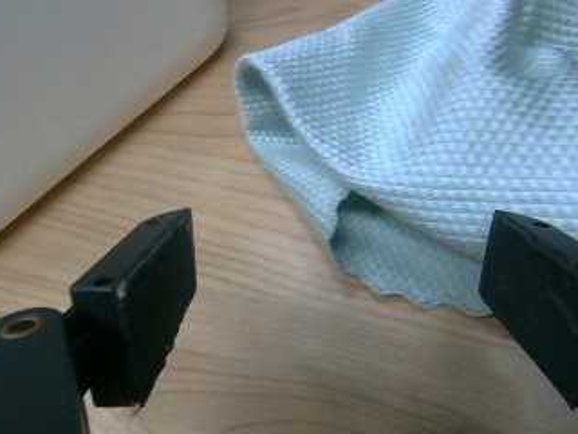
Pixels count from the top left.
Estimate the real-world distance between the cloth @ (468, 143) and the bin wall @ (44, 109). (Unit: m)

0.167 m

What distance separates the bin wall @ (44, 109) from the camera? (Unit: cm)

16.7 cm

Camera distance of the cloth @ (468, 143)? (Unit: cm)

11.3 cm

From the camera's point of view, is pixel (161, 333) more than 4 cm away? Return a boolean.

True

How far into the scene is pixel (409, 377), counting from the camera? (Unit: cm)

10.7 cm

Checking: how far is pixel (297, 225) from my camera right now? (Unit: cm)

14.6 cm

